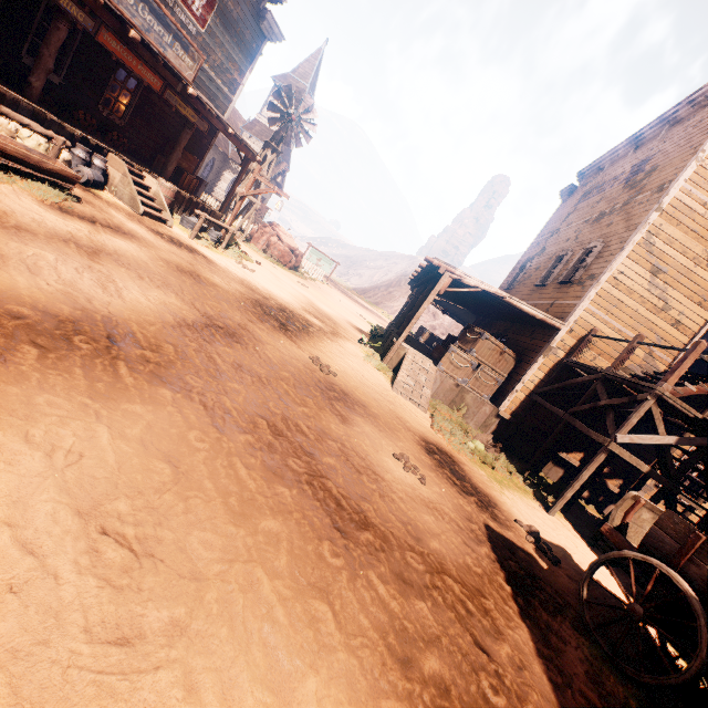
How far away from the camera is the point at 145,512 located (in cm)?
207

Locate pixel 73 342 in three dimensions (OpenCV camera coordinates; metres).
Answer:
(-2.44, -0.10, 3.08)

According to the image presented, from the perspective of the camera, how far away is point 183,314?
519cm

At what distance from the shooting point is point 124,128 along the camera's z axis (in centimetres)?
1159

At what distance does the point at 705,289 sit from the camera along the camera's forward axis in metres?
10.1

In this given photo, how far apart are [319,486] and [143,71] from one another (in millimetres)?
11710

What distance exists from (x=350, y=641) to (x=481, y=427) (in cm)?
1006

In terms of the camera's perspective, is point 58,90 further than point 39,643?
Yes

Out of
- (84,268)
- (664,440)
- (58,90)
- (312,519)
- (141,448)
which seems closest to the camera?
(141,448)

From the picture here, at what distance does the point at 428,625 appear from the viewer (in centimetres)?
263

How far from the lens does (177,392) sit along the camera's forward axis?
335 centimetres

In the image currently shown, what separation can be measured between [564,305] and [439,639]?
1136 centimetres

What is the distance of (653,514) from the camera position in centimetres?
479

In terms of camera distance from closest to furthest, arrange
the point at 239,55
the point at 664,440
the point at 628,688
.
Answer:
1. the point at 628,688
2. the point at 664,440
3. the point at 239,55

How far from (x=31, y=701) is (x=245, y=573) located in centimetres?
102

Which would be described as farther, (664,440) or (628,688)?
(664,440)

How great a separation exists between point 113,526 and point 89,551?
0.58 feet

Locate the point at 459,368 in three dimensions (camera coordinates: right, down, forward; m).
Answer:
(3.32, 0.47, 11.12)

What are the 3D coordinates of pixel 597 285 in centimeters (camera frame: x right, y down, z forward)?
(715, -199, 1038)

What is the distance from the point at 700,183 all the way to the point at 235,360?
43.2 feet

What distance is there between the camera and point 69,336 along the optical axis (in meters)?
3.11

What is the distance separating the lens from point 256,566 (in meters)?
2.18

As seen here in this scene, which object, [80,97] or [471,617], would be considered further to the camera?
[80,97]
